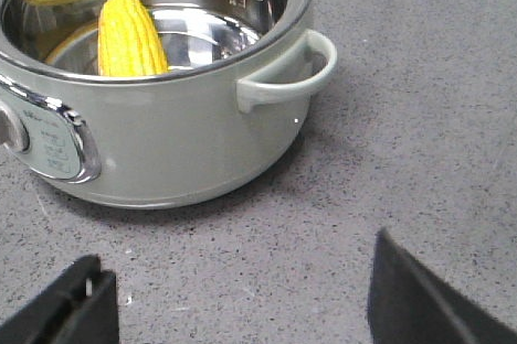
Of the two ends of the x-interval covering the corn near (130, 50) and the metal knob, which, right or left, is set by the metal knob? Answer: left
Would a hand coming straight in from the right edge of the frame pass the metal knob's horizontal position before reaching the corn's? Answer: no
